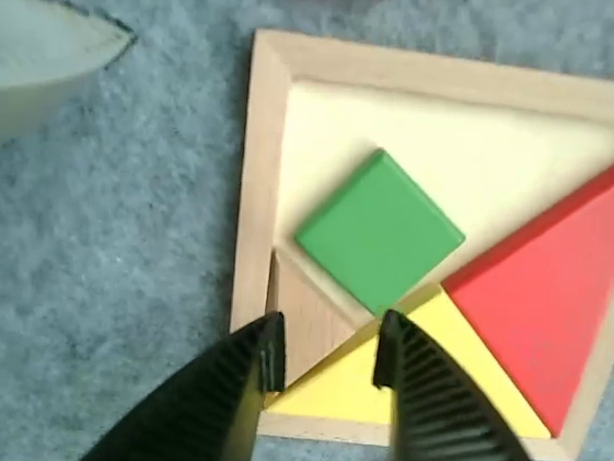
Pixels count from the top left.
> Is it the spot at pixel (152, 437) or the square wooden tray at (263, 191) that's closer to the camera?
Going with the spot at pixel (152, 437).
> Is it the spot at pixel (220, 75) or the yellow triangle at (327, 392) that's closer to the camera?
Going with the spot at pixel (220, 75).
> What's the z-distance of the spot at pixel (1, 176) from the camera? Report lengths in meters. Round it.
The spot at pixel (1, 176) sits about 0.14 meters away.
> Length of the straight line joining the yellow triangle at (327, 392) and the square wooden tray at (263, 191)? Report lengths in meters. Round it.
0.07 meters
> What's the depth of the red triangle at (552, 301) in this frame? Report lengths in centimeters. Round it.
Somewhere near 14 centimeters.
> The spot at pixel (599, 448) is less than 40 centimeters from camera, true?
Yes
